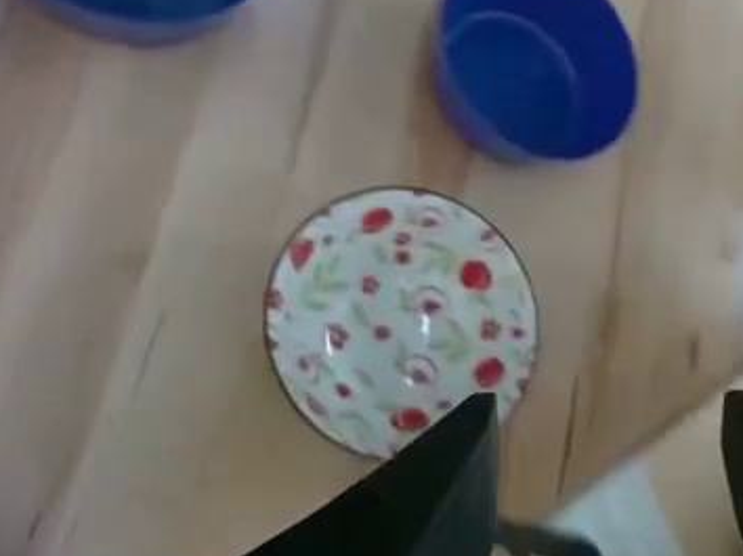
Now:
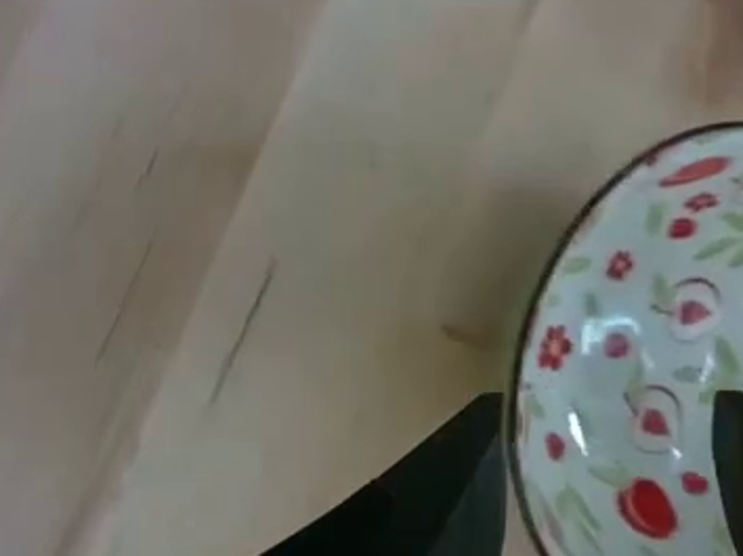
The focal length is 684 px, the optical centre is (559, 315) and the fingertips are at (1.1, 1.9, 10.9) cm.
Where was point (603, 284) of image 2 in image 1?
[363, 297]
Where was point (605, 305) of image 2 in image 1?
[368, 310]
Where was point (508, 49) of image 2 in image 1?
[286, 179]
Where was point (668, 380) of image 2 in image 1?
[425, 351]
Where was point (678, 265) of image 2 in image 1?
[413, 280]
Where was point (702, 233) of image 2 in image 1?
[416, 258]
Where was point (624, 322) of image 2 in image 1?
[385, 318]
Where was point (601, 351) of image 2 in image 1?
[372, 337]
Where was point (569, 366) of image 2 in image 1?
[349, 346]
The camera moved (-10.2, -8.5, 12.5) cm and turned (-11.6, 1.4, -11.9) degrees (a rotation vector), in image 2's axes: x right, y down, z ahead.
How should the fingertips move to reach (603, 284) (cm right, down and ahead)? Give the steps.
Same point in image 1: (363, 297)
Lens distortion: small
Corrected for the turn = (363, 297) rotated by (11.6, -1.4, 11.9) degrees = (361, 112)
Parallax in x = 361 - 603 = -242 px
Pixels from centre = 361 - 559 = -198 px
Depth = (focal length * move right - pixels from centre * move ahead) / parallax = (684 * (-10.2) - (-198) * 12.5) / (-242) = (-6976.8 - (-2475)) / (-242) = -4501.8 / (-242) = 18.6 cm
Right of the camera = (x - centre x) * depth / focal length = (603 - 559) * 18.6 / 684 = 1.2 cm
Down from the camera = (y - centre y) * depth / focal length = (284 - 315) * 18.6 / 684 = -0.8 cm
From the fingertips = (right, down, depth) - fingertips = (1.2, -0.8, 18.6) - (1.1, 1.9, 10.9) = (0.1, -2.7, 7.7) cm
Is that point where the fingertips would close? no
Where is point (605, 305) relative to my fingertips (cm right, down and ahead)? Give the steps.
Same point in image 1: (368, 310)
Lens distortion: small
Corrected for the turn = (368, 310) rotated by (11.6, -1.4, 11.9) degrees = (364, 127)
Parallax in x = 364 - 605 = -241 px
Pixels from centre = 364 - 559 = -195 px
Depth = (focal length * move right - pixels from centre * move ahead) / parallax = (684 * (-10.2) - (-195) * 12.5) / (-241) = (-6976.8 - (-2437.5)) / (-241) = -4539.3 / (-241) = 18.8 cm
Right of the camera = (x - centre x) * depth / focal length = (605 - 559) * 18.8 / 684 = 1.3 cm
Down from the camera = (y - centre y) * depth / focal length = (305 - 315) * 18.8 / 684 = -0.3 cm
From the fingertips = (right, down, depth) - fingertips = (1.3, -0.3, 18.8) - (1.1, 1.9, 10.9) = (0.2, -2.2, 7.9) cm
Is that point where the fingertips would close? no
